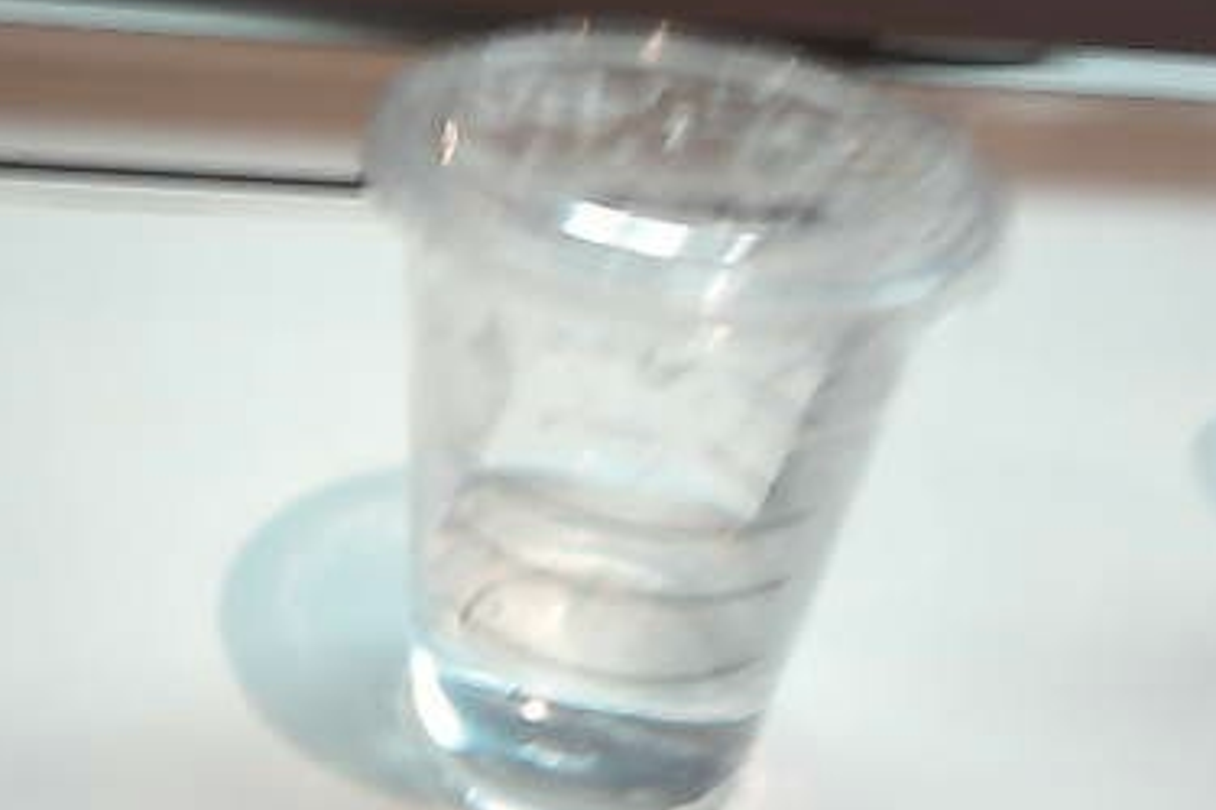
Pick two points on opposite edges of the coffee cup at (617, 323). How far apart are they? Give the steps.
Physical size ≈ 14.0 cm
Edge pixels: (415, 726), (756, 49)
Apparent size = √((756 − 415)² + (726 − 49)²) = 758 px
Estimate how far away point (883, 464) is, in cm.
38.0
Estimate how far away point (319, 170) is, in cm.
50.4
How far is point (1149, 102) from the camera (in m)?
0.66
